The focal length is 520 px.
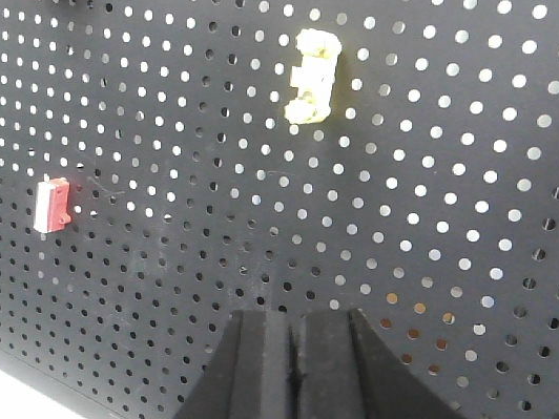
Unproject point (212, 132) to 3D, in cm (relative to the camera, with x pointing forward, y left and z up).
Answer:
(33.4, 4.3, 4.9)

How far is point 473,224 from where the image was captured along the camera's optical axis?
271mm

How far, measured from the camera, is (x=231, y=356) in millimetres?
95

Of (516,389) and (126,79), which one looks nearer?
(516,389)

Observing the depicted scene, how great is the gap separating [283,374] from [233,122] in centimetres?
25.2

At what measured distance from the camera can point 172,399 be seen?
1.278 ft

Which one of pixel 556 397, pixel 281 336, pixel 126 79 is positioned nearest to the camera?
pixel 281 336

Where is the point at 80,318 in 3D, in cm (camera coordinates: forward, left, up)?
(42.0, 15.7, -8.7)

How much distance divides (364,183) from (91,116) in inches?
8.10

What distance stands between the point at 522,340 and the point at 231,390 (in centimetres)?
23.2

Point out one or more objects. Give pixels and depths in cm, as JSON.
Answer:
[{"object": "pale yellow knobbly switch", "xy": [312, 76], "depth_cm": 27.3}]

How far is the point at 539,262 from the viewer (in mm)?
260

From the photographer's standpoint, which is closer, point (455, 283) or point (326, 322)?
point (326, 322)

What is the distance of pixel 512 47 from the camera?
0.819 ft

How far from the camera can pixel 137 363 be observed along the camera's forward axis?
0.401 metres

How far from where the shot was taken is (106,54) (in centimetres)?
36.3

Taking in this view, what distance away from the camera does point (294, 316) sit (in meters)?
0.327

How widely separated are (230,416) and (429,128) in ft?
0.738
